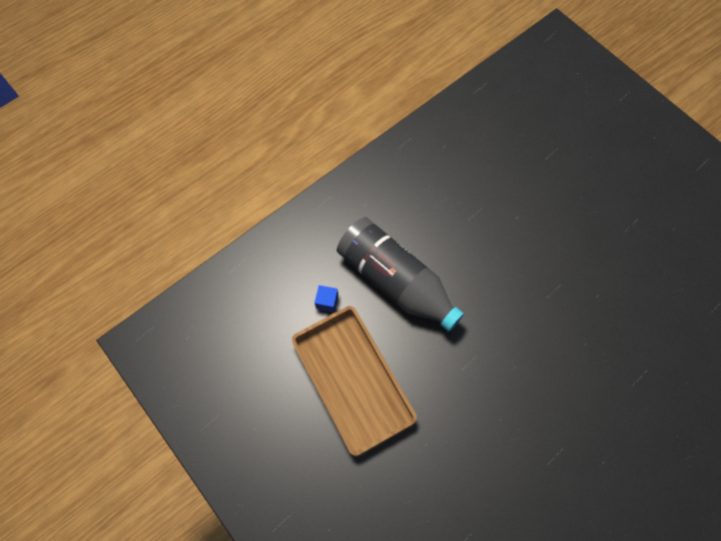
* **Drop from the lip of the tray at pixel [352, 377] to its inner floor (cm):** 2
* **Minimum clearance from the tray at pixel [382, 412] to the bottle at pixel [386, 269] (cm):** 4
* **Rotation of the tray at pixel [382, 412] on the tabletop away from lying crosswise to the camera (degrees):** 61
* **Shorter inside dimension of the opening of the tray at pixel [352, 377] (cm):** 8
